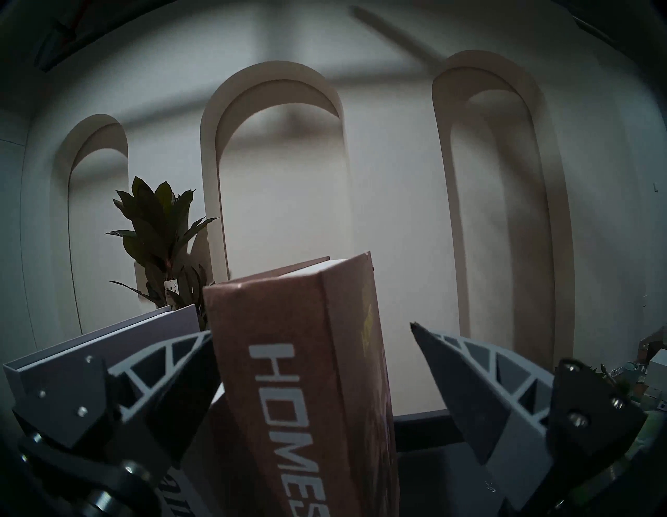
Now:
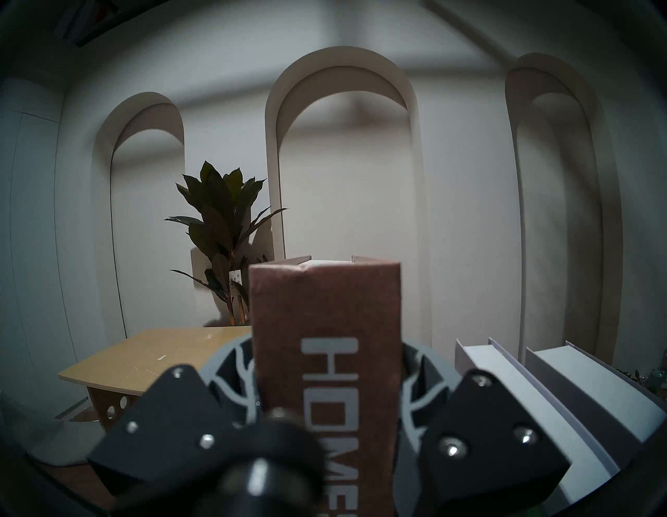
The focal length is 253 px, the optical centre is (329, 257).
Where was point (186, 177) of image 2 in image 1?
[119, 193]
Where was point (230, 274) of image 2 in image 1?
[166, 283]
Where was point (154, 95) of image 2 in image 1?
[105, 117]
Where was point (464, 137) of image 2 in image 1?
[390, 141]
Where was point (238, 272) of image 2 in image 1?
[174, 282]
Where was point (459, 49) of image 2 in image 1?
[386, 55]
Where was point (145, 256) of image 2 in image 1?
[99, 271]
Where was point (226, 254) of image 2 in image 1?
[161, 264]
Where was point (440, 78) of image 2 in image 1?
[367, 85]
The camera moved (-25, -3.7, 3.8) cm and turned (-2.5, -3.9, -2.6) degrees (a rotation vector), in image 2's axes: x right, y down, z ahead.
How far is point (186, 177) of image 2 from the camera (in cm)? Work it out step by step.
Same point in image 1: (119, 193)
Lens distortion: too large to triangulate
Depth by eye ~ 101.6 cm
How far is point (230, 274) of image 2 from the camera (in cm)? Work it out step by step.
Same point in image 1: (166, 283)
Lens distortion: too large to triangulate
Depth by eye ~ 120.6 cm
